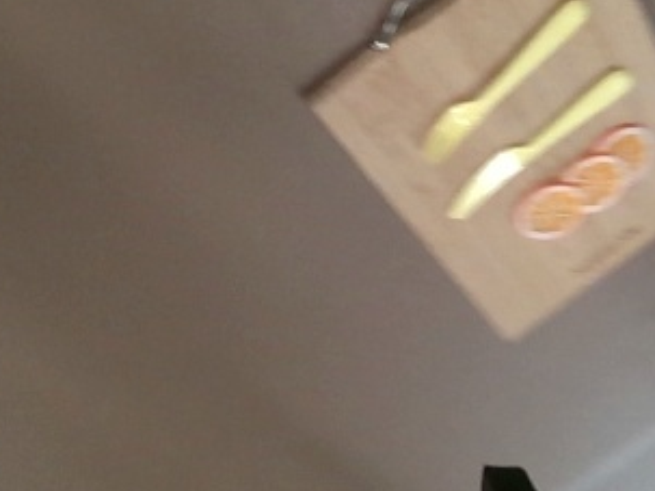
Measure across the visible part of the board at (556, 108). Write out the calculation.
Actual size ≈ 24.2 cm
Edges: (407, 223), (654, 34)
Apparent size = √((654 − 407)² + (223 − 34)²) = 311 px
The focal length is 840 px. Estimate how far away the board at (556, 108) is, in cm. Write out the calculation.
Depth = focal length × actual size ÷ apparent size = 840 × 24.2 ÷ 311 = 65.4 cm
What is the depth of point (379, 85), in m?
0.610
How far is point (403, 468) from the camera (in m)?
0.862
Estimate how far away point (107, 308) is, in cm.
66.8
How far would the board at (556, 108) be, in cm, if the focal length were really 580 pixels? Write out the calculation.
Depth = focal length × actual size ÷ apparent size = 580 × 24.2 ÷ 311 = 45.1 cm
